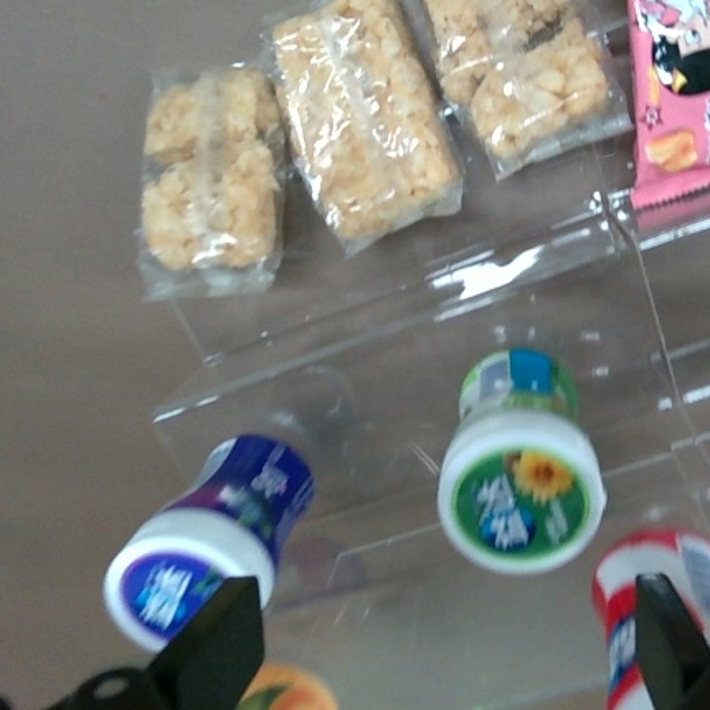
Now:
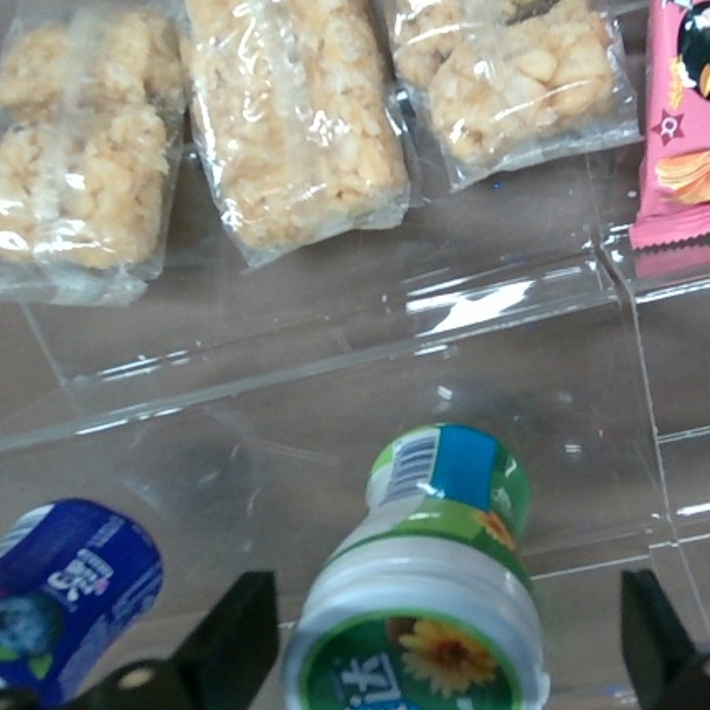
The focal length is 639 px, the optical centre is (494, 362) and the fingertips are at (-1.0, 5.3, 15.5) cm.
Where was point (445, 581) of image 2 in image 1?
[535, 428]
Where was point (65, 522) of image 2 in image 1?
[250, 445]
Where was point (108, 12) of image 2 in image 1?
[222, 73]
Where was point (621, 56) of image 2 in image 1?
[610, 61]
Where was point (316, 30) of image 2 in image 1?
[383, 72]
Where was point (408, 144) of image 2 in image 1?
[454, 147]
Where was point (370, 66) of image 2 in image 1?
[424, 93]
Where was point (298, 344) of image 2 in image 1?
[386, 309]
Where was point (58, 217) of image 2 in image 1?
[209, 232]
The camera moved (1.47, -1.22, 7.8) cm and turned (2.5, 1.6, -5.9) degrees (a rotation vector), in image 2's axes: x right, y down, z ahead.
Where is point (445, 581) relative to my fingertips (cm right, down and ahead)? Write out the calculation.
Match in image 1: (535, 428)
Lens distortion: small
With the camera's turn undone = (535, 428) rotated by (-2.5, -1.6, 5.9) degrees = (509, 459)
Parallax in y = 459 - 581 = -122 px
Pixels from centre = 459 - 362 = 97 px
Depth = (focal length · move down - pixels from centre · move ahead) / parallax = (639 · (-1.22) - 97 · 7.8) / (-122) = (-779.58 - 756.6) / (-122) = -1536.18 / (-122) = 12.6 cm
Right of the camera = (x - centre x) · depth / focal length = (445 - 494) · 12.6 / 639 = -1.0 cm
Down from the camera = (y - centre y) · depth / focal length = (581 - 362) · 12.6 / 639 = 4.3 cm
From the fingertips = (right, down, depth) - fingertips = (-1.0, 4.3, 12.6) - (-1.0, 5.3, 15.5) = (0.0, -1.0, -2.9) cm
Between the fingers? maybe
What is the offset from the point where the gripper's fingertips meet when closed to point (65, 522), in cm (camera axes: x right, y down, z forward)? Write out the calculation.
Match in image 1: (250, 445)
Lens distortion: small
With the camera's turn undone = (250, 445) rotated by (-2.5, -1.6, 5.9) degrees = (219, 448)
Parallax in x = 219 - 65 = 154 px
Pixels from centre = 219 - 494 = -275 px
Depth = (focal length · move right - pixels from centre · move ahead) / parallax = (639 · 1.47 - (-275) · 7.8) / 154 = (939.33 - (-2145)) / 154 = 3084.33 / 154 = 20.0 cm
Right of the camera ≈ -13.6 cm
Down from the camera ≈ 5.1 cm
From the fingertips = (right, down, depth) - fingertips = (-13.6, 5.1, 20.0) - (-1.0, 5.3, 15.5) = (-12.6, -0.2, 4.5) cm
Between the fingers? no
